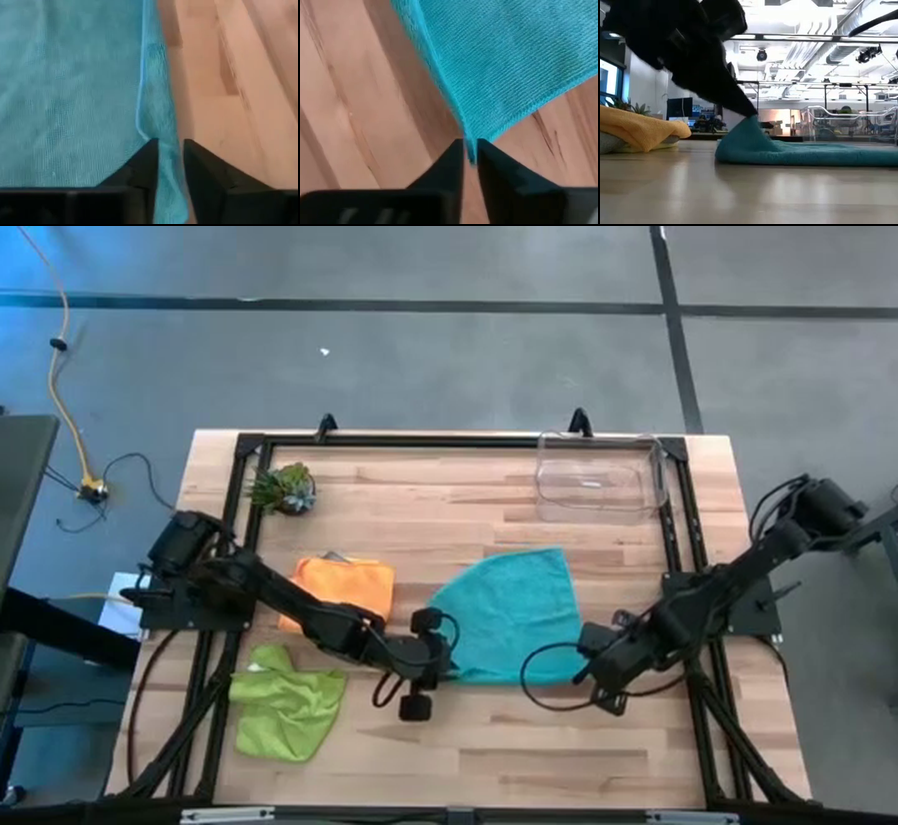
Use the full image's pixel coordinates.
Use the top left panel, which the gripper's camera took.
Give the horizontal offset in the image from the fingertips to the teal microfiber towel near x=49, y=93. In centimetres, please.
10.4 centimeters left
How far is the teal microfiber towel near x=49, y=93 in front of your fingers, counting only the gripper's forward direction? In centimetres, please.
approximately 7.5 centimeters
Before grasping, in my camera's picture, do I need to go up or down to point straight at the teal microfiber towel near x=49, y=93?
up
